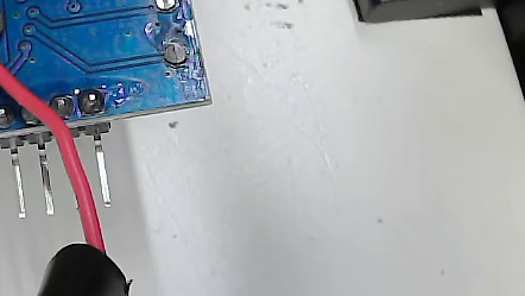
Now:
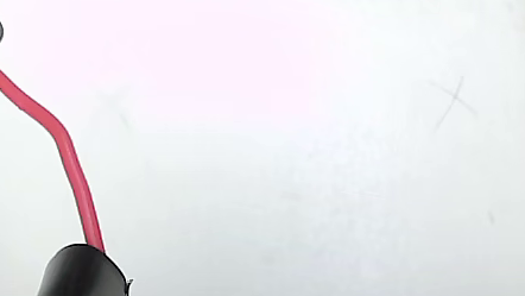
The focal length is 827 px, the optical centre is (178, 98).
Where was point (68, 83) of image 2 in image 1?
out of view
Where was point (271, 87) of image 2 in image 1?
out of view
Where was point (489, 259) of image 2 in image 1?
out of view
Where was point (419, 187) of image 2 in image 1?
out of view
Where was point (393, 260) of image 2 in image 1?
out of view
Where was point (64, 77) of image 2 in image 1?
out of view
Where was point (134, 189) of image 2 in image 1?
out of view
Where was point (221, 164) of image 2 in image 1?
out of view
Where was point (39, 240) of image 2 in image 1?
out of view
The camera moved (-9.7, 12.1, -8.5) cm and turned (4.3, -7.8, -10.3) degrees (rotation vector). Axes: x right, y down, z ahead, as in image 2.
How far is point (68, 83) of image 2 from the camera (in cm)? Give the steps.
In image 1: out of view, so can't triangulate
Depth ≈ 26.8 cm
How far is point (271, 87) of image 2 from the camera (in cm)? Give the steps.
In image 1: out of view, so can't triangulate
Depth ≈ 26.4 cm
